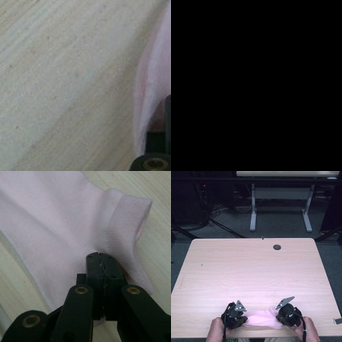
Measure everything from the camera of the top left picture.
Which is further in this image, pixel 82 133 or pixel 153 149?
pixel 82 133

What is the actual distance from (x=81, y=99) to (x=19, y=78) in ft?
0.080

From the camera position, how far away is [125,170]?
0.356ft

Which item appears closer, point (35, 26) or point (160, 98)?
point (160, 98)

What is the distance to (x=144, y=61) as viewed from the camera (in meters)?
0.118

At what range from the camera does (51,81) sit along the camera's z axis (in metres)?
0.122

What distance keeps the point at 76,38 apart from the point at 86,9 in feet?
0.044

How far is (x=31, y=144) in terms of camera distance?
0.116 m

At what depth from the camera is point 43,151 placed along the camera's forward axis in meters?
0.115

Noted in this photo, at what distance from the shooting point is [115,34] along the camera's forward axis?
124 millimetres

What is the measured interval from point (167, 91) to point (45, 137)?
4.7 cm

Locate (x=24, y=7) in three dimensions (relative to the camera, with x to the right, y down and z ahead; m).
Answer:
(-0.023, -0.030, 0.132)

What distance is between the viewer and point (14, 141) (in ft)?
0.386

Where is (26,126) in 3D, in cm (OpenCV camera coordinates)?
(-2.0, 1.5, 11.9)

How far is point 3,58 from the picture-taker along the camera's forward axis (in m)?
0.127

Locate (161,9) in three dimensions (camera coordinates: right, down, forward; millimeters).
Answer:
(31, -31, 124)

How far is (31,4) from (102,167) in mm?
70

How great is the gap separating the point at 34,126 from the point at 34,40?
0.034m

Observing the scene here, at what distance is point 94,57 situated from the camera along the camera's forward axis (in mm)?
122

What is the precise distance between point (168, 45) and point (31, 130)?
5.9 centimetres
